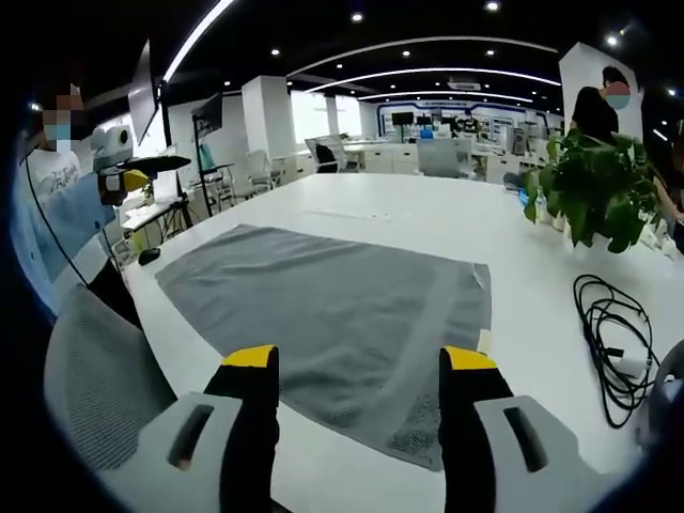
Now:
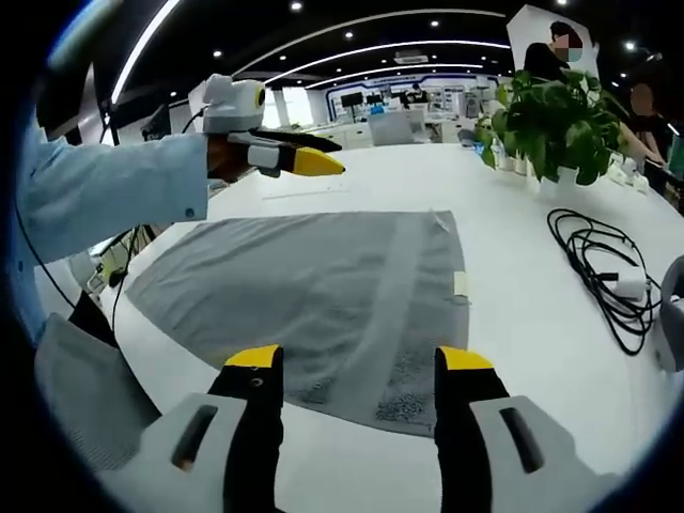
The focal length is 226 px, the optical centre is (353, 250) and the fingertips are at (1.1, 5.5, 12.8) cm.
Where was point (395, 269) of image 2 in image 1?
[428, 318]
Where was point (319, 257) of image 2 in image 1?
[358, 290]
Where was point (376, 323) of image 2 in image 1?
[404, 366]
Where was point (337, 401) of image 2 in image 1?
[359, 428]
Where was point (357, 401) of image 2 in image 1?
[377, 431]
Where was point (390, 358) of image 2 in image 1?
[411, 399]
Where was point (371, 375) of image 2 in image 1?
[392, 411]
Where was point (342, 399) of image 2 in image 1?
[364, 427]
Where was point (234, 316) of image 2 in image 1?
[270, 332]
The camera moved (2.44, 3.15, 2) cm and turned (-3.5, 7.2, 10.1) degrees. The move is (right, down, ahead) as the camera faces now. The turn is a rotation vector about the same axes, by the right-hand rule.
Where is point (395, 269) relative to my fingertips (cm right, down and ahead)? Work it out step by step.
In image 1: (428, 318)
Lens distortion: too large to triangulate
Estimated depth ≈ 26.9 cm
Right of the camera ≈ 5.2 cm
Down from the camera ≈ 2.3 cm
Offset = (right, down, depth) − fingertips = (5.2, 2.3, 26.9) − (1.1, 5.5, 12.8) = (4.1, -3.2, 14.1) cm
Would the fingertips close on that exact spot? no
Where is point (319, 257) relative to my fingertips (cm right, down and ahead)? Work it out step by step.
In image 1: (358, 290)
Lens distortion: small
Corrected for the turn = (358, 290) rotated by (3.5, -7.2, -10.1) degrees = (335, 277)
Shift in y = 277 − 257 = 20 px
Pixels from centre = 277 − 250 = 27 px
Depth = (focal length × move down − pixels from centre × move ahead) / shift = (226 × 3.15 − 27 × 2) / 20 = (711.9 − 54) / 20 = 657.9 / 20 = 32.9 cm
Right of the camera = (x − centre x) × depth / focal length = (319 − 353) × 32.9 / 226 = -4.9 cm
Down from the camera = (y − centre y) × depth / focal length = (257 − 250) × 32.9 / 226 = 1.0 cm
Offset = (right, down, depth) − fingertips = (-4.9, 1.0, 32.9) − (1.1, 5.5, 12.8) = (-6.0, -4.5, 20.1) cm
Would the fingertips close on that exact spot? no
